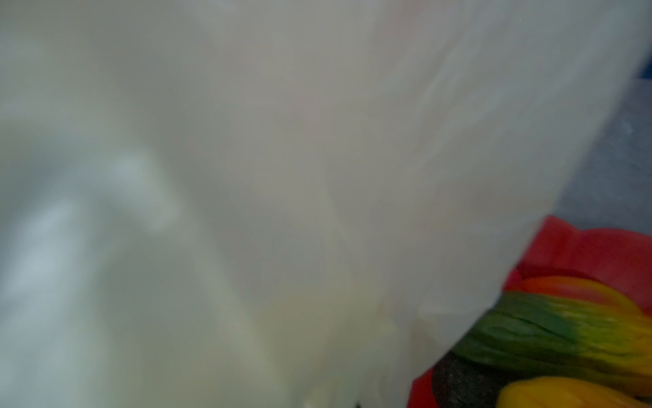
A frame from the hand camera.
Operator: What depth does the camera see the fruits @ [550, 332] at?
Robot: Estimated at 13.4 cm.
Operator: Straight-line distance, the fruits @ [550, 332] to the surface at [569, 300]?
Robot: About 3.2 cm.
Operator: How far away from the viewer does the surface at [320, 354] sit?
Robot: About 15.5 cm.
Operator: Work out how far the surface at [435, 387] is from the camera's viewpoint.
Robot: Roughly 17.3 cm from the viewpoint.
Operator: What's the distance to the surface at [441, 364] from the camera position?
Robot: Somewhere near 17.4 cm.
Operator: Is it the case that the surface at [462, 361] lies farther from the camera than the surface at [568, 201]?
Robot: no
